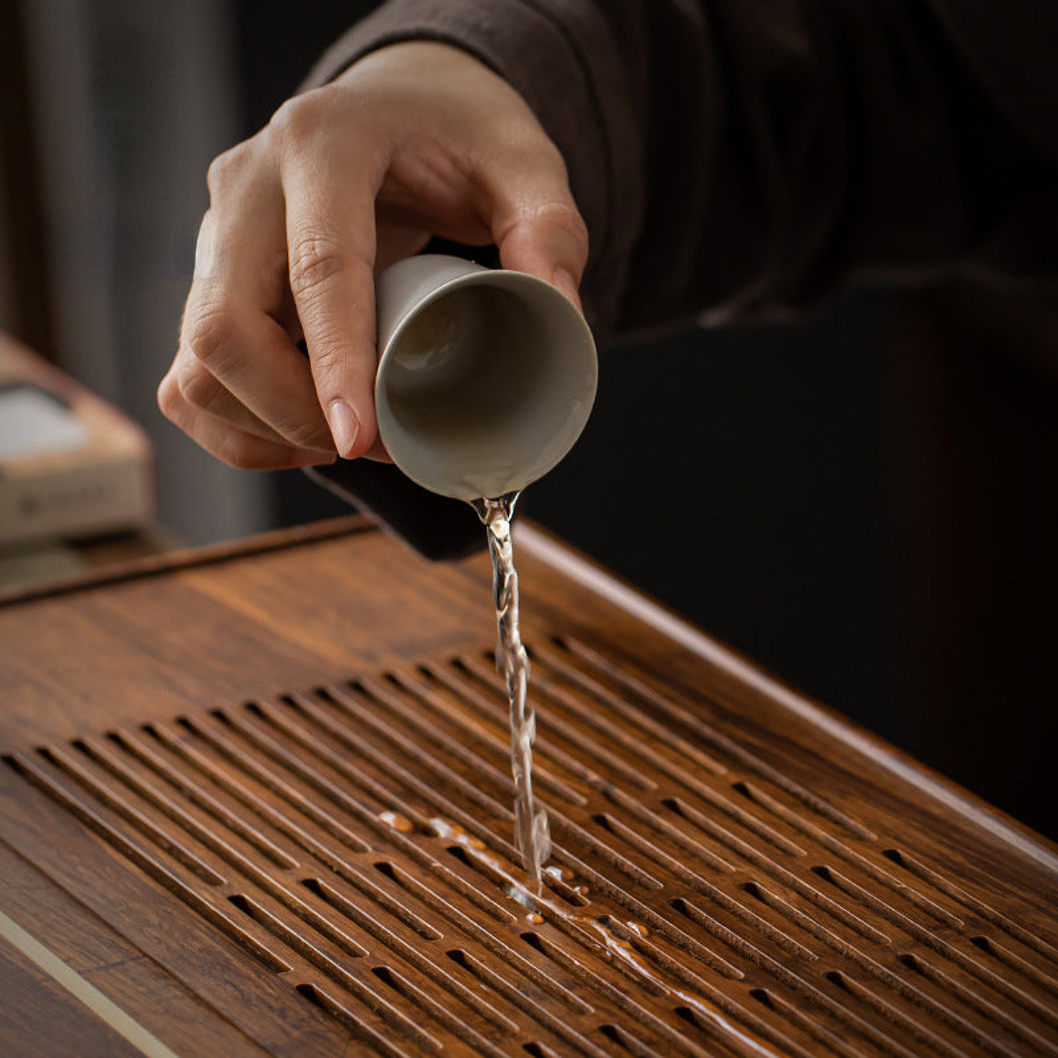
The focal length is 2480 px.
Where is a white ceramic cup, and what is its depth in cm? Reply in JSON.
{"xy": [478, 376], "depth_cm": 66.3}
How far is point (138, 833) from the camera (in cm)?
69.2
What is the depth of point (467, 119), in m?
0.694
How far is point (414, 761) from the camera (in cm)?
73.6
